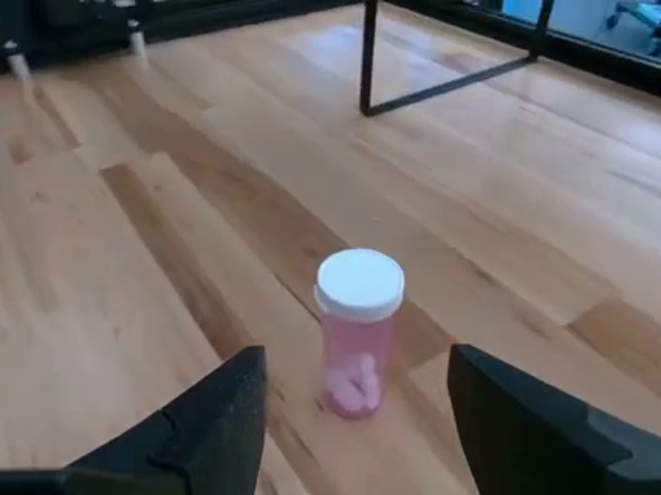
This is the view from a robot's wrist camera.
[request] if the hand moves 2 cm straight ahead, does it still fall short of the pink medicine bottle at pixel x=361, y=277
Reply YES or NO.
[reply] YES
